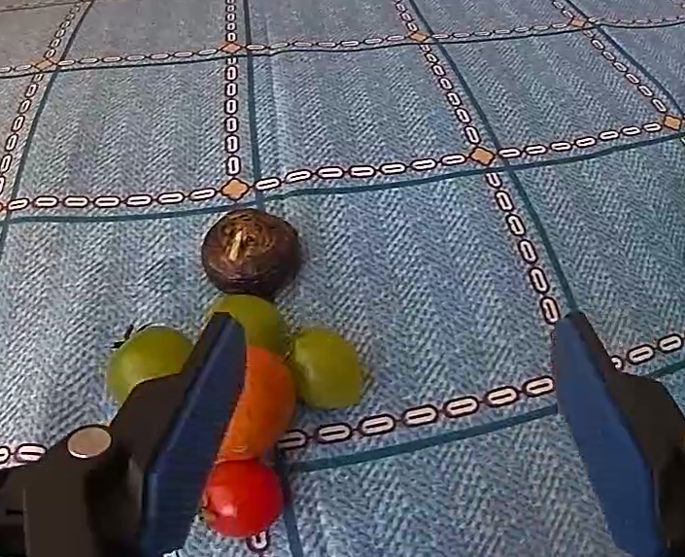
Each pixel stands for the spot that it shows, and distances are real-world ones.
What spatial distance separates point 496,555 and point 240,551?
82 mm

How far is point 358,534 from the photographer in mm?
185

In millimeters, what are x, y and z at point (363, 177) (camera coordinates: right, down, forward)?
(10, -49, 288)

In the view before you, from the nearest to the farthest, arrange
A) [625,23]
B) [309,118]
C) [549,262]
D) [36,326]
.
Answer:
[36,326] < [549,262] < [309,118] < [625,23]

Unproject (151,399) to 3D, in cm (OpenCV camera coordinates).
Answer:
(-3.1, 2.0, 9.2)

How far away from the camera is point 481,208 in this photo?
10.80 inches

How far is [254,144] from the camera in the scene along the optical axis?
29.9 cm

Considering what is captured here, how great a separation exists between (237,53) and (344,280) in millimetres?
186

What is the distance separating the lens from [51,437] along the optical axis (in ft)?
0.641

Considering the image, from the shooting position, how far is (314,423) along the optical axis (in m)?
0.211

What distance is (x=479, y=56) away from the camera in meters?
0.360

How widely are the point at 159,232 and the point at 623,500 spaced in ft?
0.755

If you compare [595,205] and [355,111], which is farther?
[355,111]

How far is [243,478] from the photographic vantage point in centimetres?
17.8

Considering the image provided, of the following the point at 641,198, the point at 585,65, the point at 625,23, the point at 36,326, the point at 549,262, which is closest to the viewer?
the point at 36,326

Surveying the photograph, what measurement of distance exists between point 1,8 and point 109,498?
49.4cm

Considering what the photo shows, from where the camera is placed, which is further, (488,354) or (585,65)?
(585,65)

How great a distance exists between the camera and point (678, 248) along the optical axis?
10.07 inches

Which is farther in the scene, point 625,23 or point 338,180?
point 625,23

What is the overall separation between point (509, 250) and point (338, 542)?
146 millimetres

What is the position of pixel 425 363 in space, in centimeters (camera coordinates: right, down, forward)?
(3.1, 3.3, 22.6)

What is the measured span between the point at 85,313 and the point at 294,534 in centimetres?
12.0

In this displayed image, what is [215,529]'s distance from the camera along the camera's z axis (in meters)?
0.174
